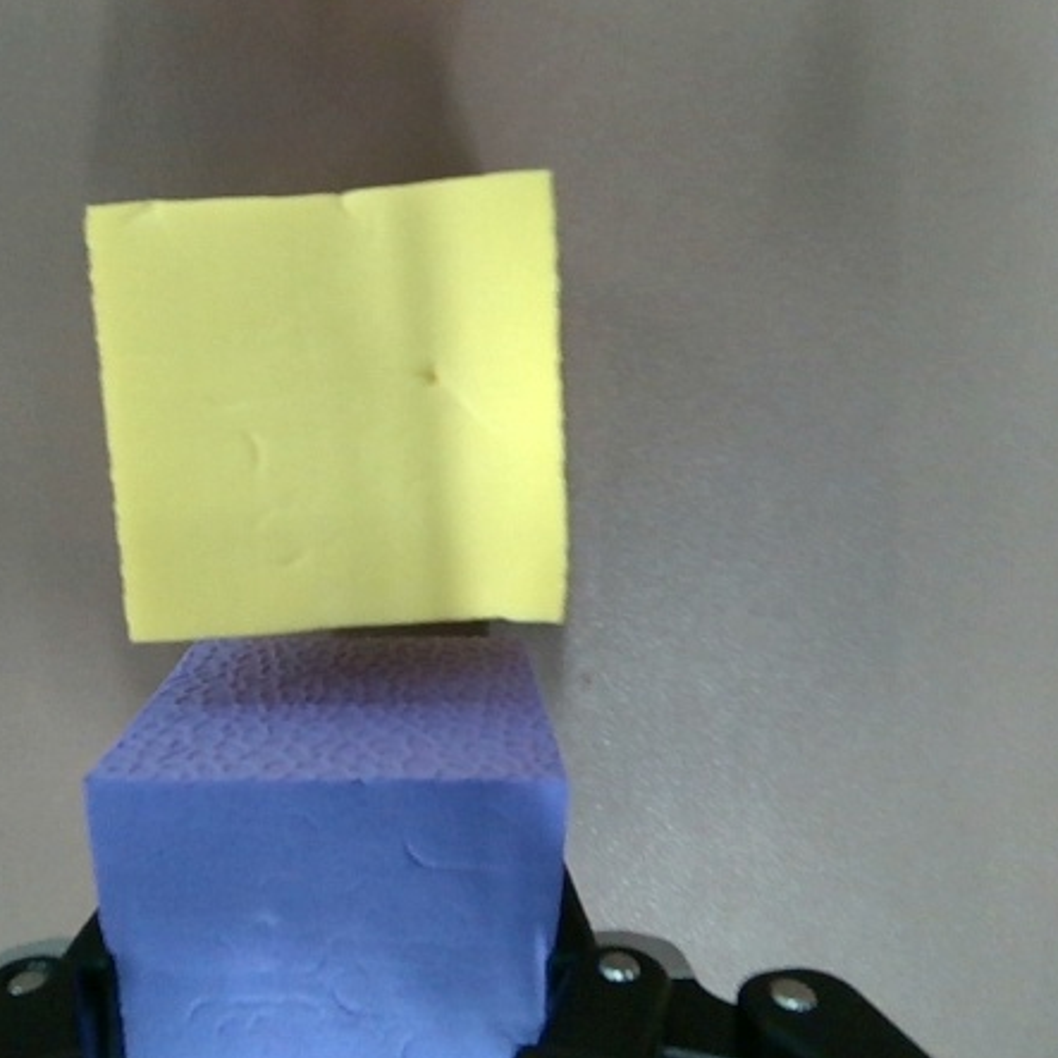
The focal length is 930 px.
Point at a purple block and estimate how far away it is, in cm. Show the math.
Pixel: (325, 815)
Opposite edges: (96, 875), (560, 875)
Size in the image = 560 - 96 = 464 px
Real size ≈ 5.6 cm
Depth = focal length × real size / size in the image = 930 × 5.6 / 464 = 11.2 cm
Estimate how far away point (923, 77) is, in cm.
16.9
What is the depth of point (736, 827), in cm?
19.0
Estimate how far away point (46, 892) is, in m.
0.201
